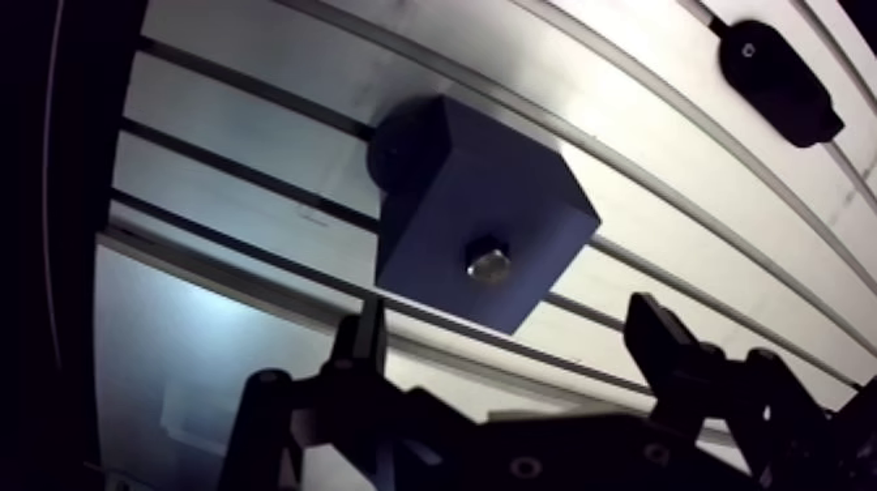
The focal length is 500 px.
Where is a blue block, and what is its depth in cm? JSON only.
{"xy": [450, 196], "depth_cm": 19.8}
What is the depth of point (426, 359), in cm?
34.4
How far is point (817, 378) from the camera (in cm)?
40.6
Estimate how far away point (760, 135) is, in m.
0.254
